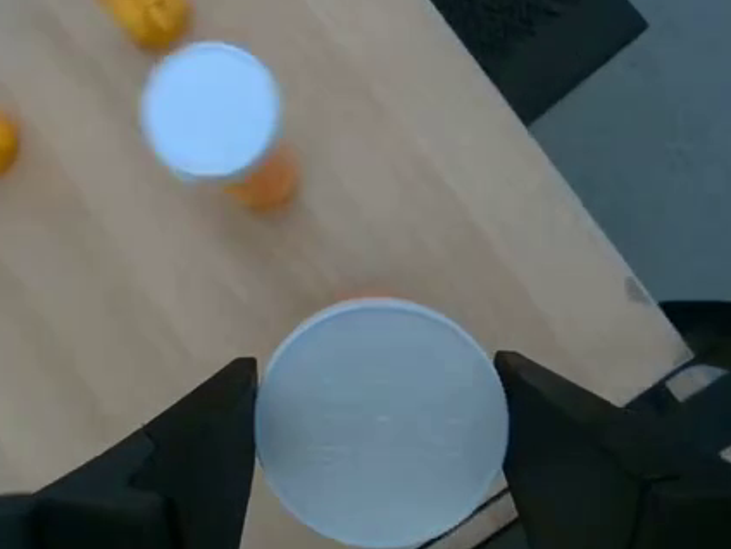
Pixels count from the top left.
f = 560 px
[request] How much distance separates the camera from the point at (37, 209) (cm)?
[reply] 16.6 cm
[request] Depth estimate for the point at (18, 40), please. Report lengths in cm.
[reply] 16.7 cm
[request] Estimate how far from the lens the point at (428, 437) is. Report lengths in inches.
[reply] 3.7 in
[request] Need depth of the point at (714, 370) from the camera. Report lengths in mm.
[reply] 164 mm
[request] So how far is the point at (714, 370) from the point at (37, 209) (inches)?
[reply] 8.1 in
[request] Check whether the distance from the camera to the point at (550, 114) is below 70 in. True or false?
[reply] True
